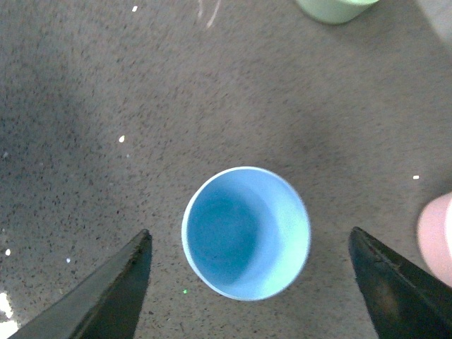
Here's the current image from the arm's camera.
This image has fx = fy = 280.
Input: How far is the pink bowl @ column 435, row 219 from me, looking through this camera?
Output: 27.9 cm
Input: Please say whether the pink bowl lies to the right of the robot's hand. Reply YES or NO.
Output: YES
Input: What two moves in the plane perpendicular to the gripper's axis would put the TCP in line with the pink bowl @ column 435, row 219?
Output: right by 20.1 cm, down by 11.0 cm
